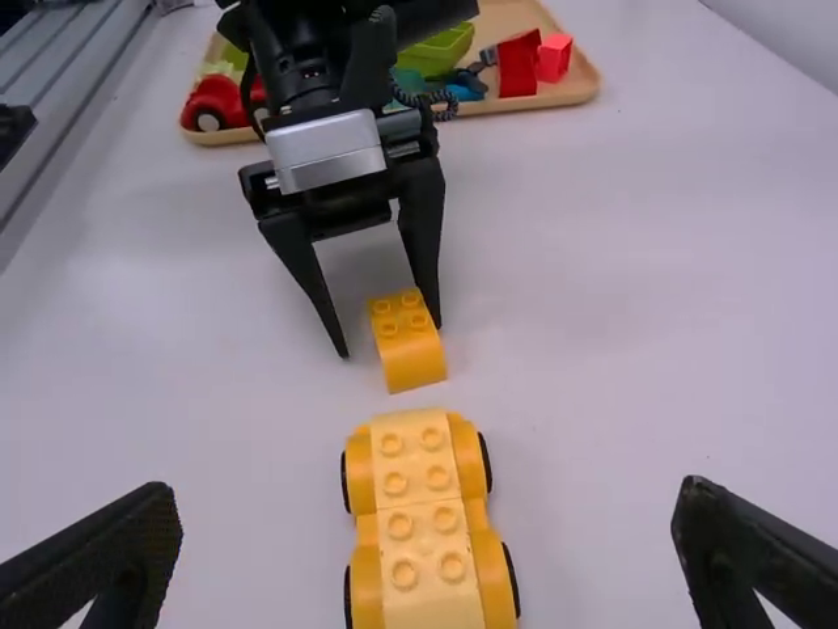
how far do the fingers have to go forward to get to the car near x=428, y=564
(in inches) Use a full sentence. Counting only the direction the gripper points, the car near x=428, y=564 is ahead of the jaw tips by 2.0 in.
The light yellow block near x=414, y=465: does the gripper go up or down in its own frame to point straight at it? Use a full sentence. In gripper coordinates, the vertical direction toward the light yellow block near x=414, y=465 is down.
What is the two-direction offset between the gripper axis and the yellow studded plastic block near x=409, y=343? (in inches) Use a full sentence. To line the gripper up with the yellow studded plastic block near x=409, y=343 in its own frame, it should move 0.3 in to the left and 2.0 in down.
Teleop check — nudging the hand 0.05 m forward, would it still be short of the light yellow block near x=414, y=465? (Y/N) Y
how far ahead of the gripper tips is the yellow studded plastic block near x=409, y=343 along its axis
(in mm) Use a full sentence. Along where the gripper points, the separation between its tips and the yellow studded plastic block near x=409, y=343 is 158 mm.
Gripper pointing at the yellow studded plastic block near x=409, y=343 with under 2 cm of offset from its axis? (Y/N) N
